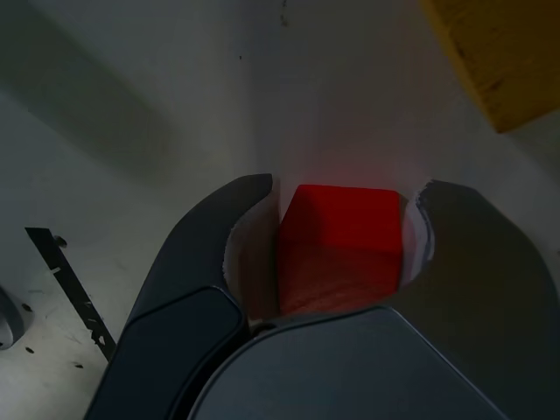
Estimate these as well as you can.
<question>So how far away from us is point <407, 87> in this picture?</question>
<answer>11.4 centimetres</answer>
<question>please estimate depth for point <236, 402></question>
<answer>5.4 centimetres</answer>
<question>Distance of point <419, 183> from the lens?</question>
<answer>13.1 centimetres</answer>
